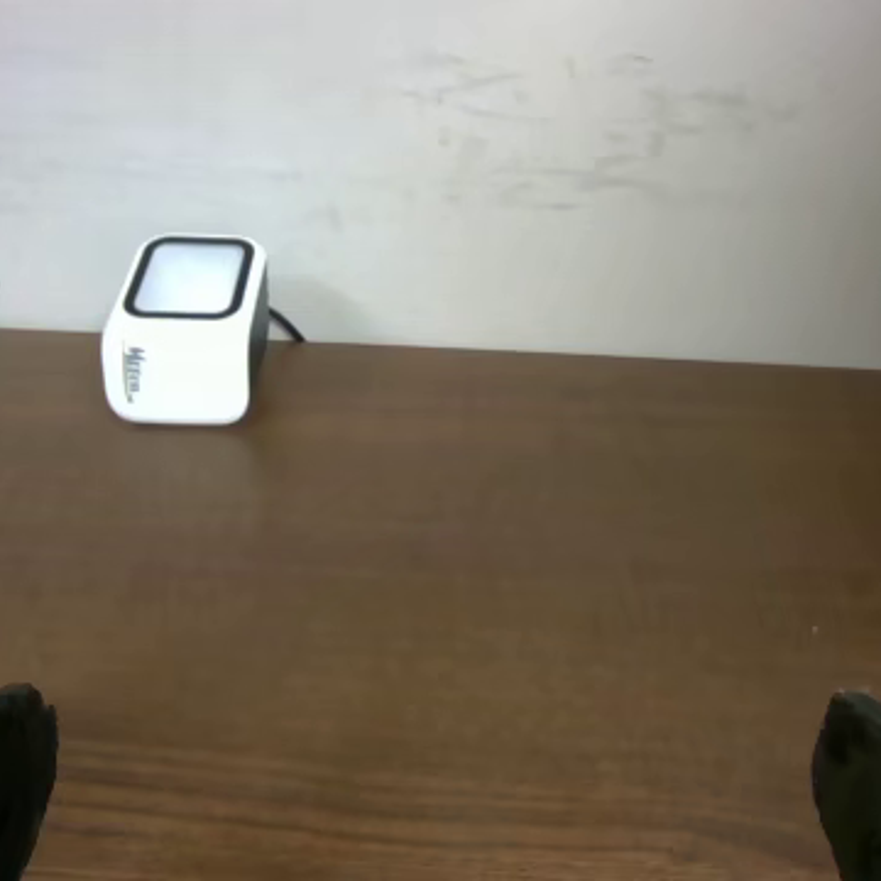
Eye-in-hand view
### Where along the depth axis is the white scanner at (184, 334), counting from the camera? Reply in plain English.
That's 48.1 centimetres.

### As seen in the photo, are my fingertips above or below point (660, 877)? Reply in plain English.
The fingertips appear above point (660, 877) in the photo.

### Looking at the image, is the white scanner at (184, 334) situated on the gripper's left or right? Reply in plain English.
That's left.

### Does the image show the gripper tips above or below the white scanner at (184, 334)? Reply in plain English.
In the image, the gripper tips are below the white scanner at (184, 334).

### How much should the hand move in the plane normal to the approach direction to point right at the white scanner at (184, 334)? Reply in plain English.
It's 15.2 centimetres to the left and 7.1 centimetres down in the gripper's frame.

